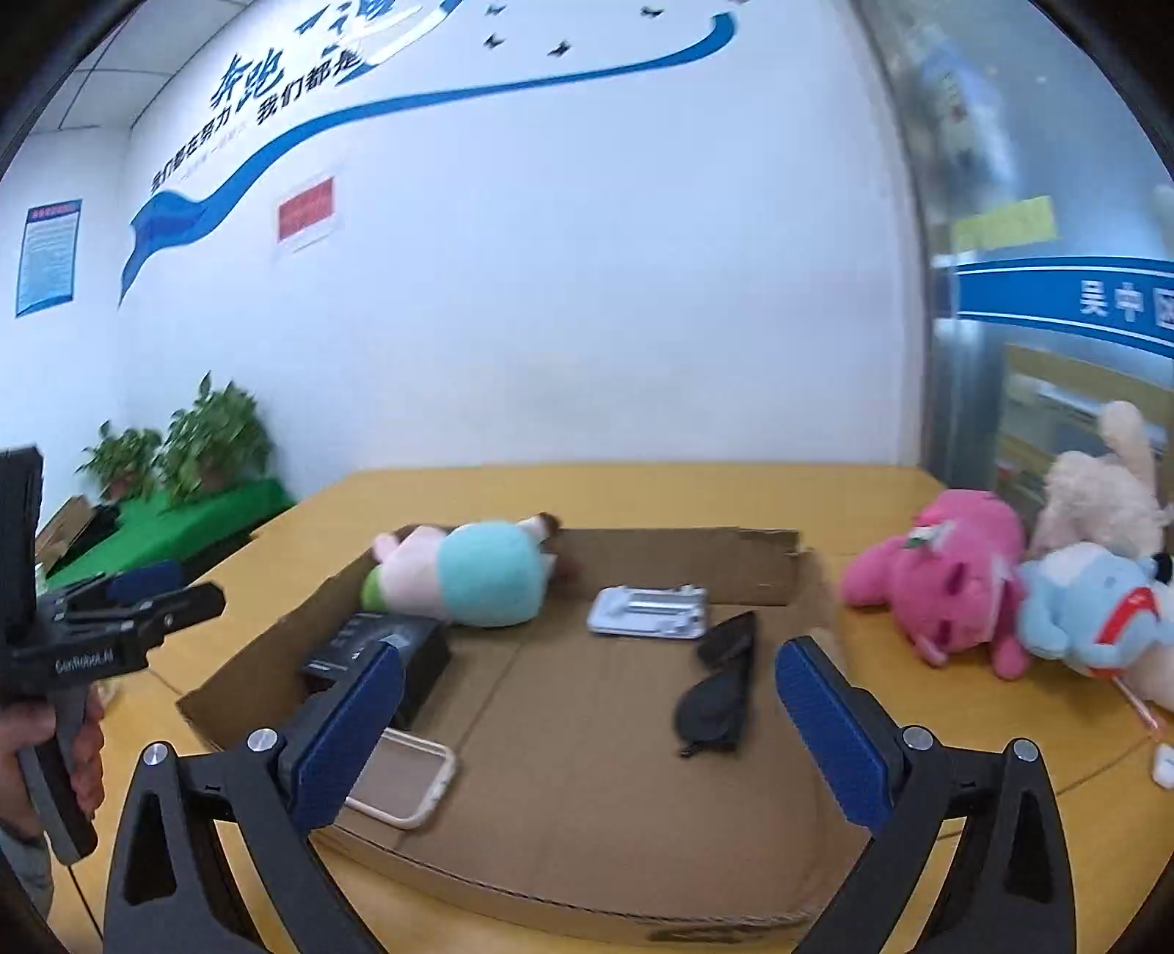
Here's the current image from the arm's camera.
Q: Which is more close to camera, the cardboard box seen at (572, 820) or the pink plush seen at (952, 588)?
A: the cardboard box
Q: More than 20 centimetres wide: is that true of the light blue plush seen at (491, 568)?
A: nope
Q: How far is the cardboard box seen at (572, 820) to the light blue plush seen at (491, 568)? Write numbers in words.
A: twenty-three centimetres
